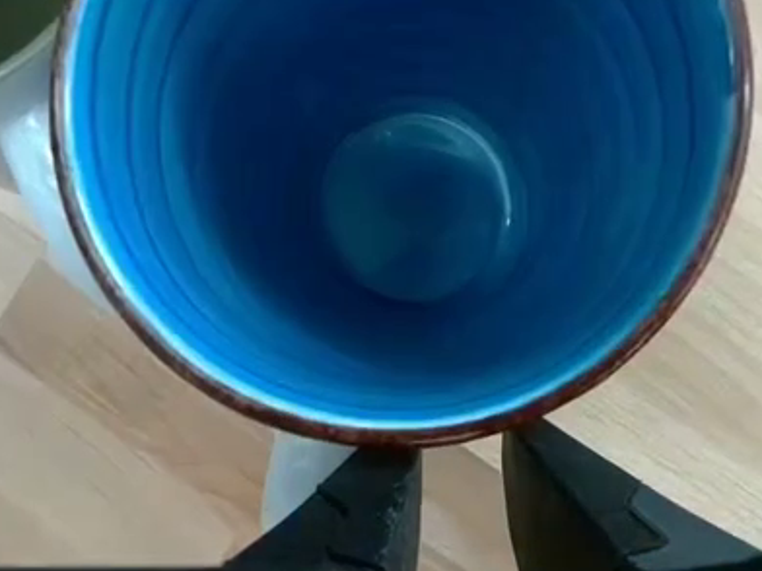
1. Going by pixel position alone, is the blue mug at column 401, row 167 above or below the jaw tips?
above
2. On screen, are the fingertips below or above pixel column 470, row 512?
above
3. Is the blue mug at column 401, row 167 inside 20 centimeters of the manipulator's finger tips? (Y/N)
Y
